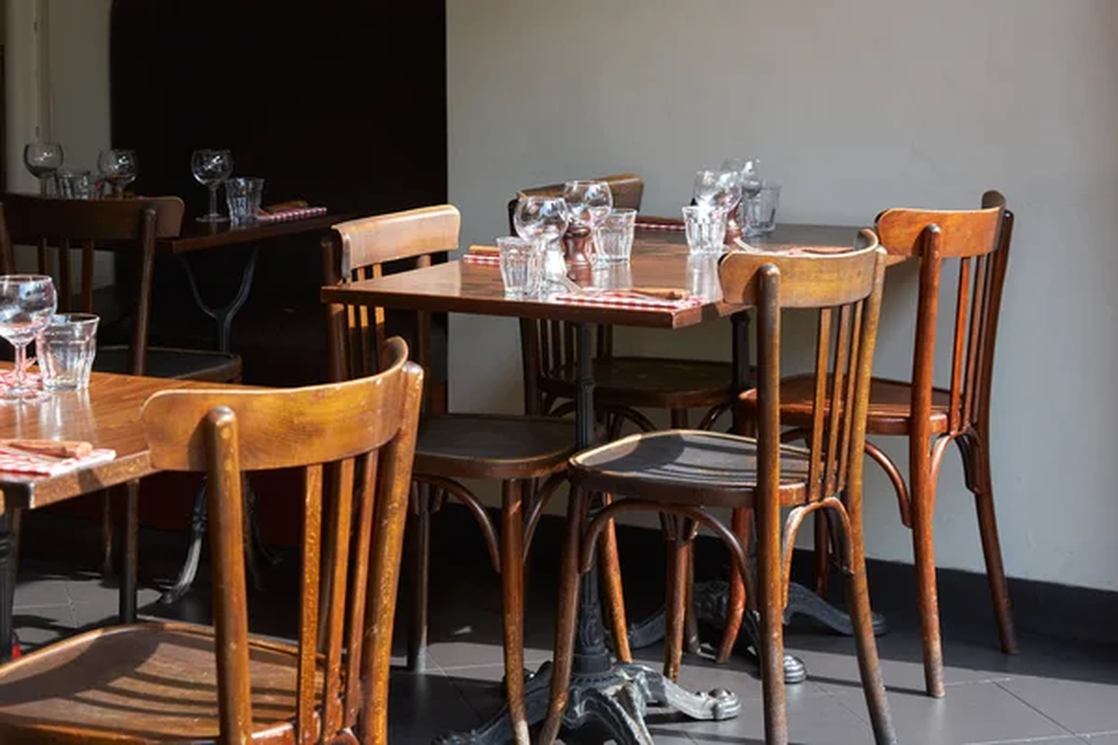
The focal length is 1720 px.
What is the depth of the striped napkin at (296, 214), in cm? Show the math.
Endpoints: (257, 218), (327, 211)
Physical size ≈ 19.1 cm
Size in the image = √((327 − 257)² + (218 − 211)²) = 70 px
Depth = focal length × physical size ÷ size in the image = 1720 × 19.1 ÷ 70 = 469.3 cm
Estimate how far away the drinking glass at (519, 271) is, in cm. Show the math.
Endpoints: (518, 237), (518, 299)
Physical size ≈ 10.9 cm
Size in the image = 299 − 237 = 62 px
Depth = focal length × physical size ÷ size in the image = 1720 × 10.9 ÷ 62 = 302.4 cm
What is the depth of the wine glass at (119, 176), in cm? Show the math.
Endpoints: (117, 148), (117, 197)
Physical size ≈ 13.3 cm
Size in the image = 197 − 148 = 49 px
Depth = focal length × physical size ÷ size in the image = 1720 × 13.3 ÷ 49 = 466.9 cm
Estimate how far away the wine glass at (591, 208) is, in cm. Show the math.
Endpoints: (564, 201), (613, 201)
Physical size ≈ 9.6 cm
Size in the image = 613 − 564 = 49 px
Depth = focal length × physical size ÷ size in the image = 1720 × 9.6 ÷ 49 = 337.0 cm
